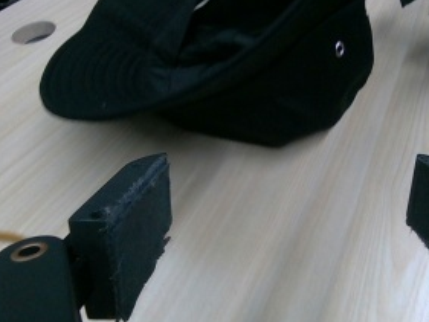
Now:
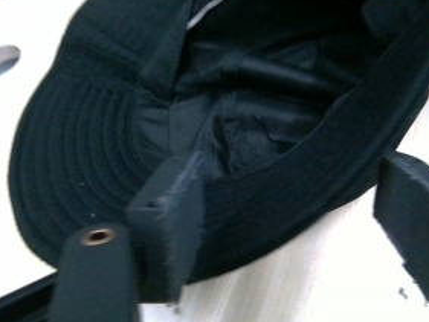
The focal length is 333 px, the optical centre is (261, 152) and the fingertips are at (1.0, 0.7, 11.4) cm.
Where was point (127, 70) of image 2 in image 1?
[142, 39]
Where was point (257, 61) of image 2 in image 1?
[247, 37]
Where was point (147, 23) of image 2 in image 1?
[163, 3]
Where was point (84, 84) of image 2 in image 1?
[106, 44]
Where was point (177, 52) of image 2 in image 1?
[184, 27]
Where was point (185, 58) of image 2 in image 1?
[190, 34]
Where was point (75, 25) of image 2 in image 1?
out of view
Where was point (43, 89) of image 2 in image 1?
[71, 43]
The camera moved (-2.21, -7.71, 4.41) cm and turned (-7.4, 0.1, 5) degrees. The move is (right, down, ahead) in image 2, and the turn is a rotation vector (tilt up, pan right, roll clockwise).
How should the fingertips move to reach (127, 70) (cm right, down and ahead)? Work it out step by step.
In image 1: (142, 39)
Lens distortion: small
Corrected for the turn = (142, 39) rotated by (7.4, -0.1, -5) degrees = (123, 0)
Parallax in y = 0 − 70 = -70 px
Pixels from centre = 0 − 152 = -152 px
Depth = (focal length × move down − pixels from centre × move ahead) / parallax = (333 × (-7.71) − (-152) × 4.41) / (-70) = (-2567.43 − (-670.32)) / (-70) = -1897.11 / (-70) = 27.1 cm
Right of the camera = (x − centre x) × depth / focal length = (127 − 261) × 27.1 / 333 = -10.9 cm
Down from the camera = (y − centre y) × depth / focal length = (70 − 152) × 27.1 / 333 = -6.7 cm
Offset = (right, down, depth) − fingertips = (-10.9, -6.7, 27.1) − (1.0, 0.7, 11.4) = (-11.9, -7.4, 15.7) cm
Between the fingers? no
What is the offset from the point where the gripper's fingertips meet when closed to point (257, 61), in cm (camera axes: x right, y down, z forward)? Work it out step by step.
In image 1: (247, 37)
Lens distortion: small
Corrected for the turn = (247, 37) rotated by (7.4, -0.1, -5) degrees = (233, -12)
Parallax in y = -12 − 61 = -73 px
Pixels from centre = -12 − 152 = -164 px
Depth = (focal length × move down − pixels from centre × move ahead) / parallax = (333 × (-7.71) − (-164) × 4.41) / (-73) = (-2567.43 − (-723.24)) / (-73) = -1844.19 / (-73) = 25.3 cm
Right of the camera = (x − centre x) × depth / focal length = (257 − 261) × 25.3 / 333 = -0.3 cm
Down from the camera = (y − centre y) × depth / focal length = (61 − 152) × 25.3 / 333 = -6.9 cm
Offset = (right, down, depth) − fingertips = (-0.3, -6.9, 25.3) − (1.0, 0.7, 11.4) = (-1.3, -7.6, 13.9) cm
Between the fingers? no
